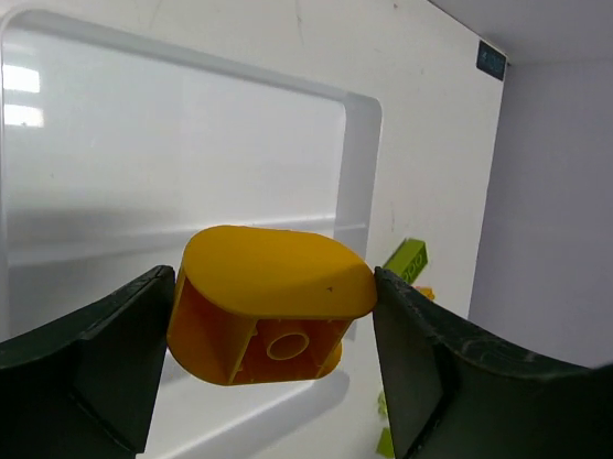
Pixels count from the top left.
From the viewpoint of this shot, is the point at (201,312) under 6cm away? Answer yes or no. No
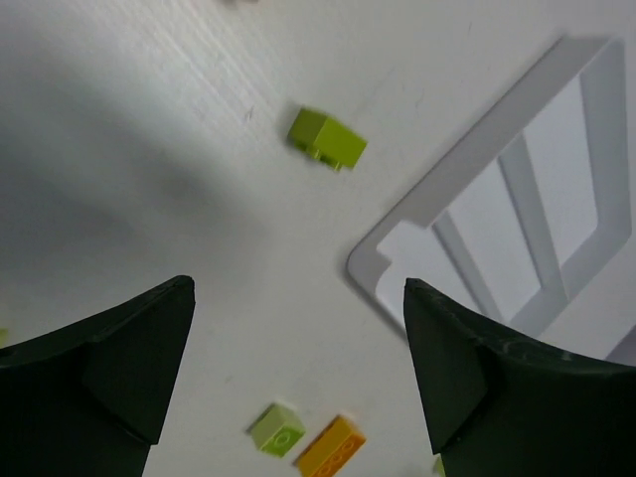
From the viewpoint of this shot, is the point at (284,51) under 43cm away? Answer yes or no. Yes
